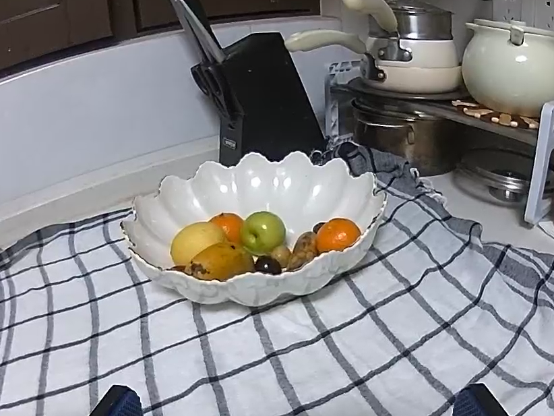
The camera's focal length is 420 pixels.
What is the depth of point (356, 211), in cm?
48.2
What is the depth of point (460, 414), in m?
0.101
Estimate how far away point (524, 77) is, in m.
0.448
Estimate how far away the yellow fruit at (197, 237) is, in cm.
43.5
